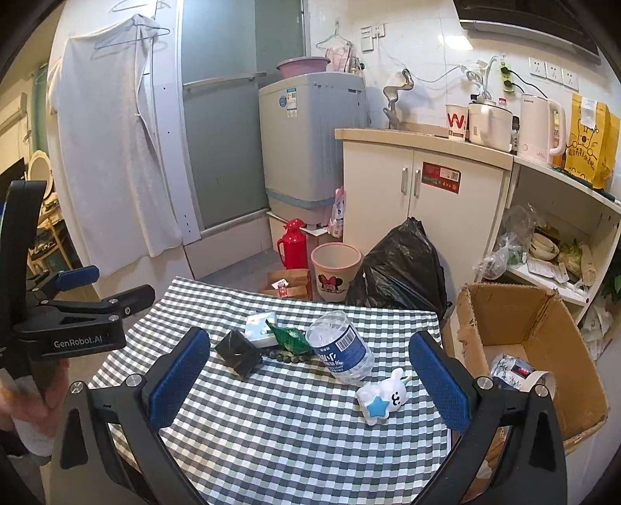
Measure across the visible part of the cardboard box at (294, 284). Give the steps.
True size ≈ 18.5 cm
Edges: (265, 284), (311, 284)
Size in pixels = 311 - 265 = 46 px
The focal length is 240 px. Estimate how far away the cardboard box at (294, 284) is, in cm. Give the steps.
Depth = focal length * true size / size in pixels = 240 * 18.5 / 46 = 96.5 cm
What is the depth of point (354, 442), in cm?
22.5
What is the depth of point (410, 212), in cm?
85.1
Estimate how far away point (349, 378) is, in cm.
28.4
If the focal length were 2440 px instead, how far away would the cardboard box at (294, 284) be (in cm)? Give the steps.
Depth = focal length * true size / size in pixels = 2440 * 18.5 / 46 = 981.3 cm
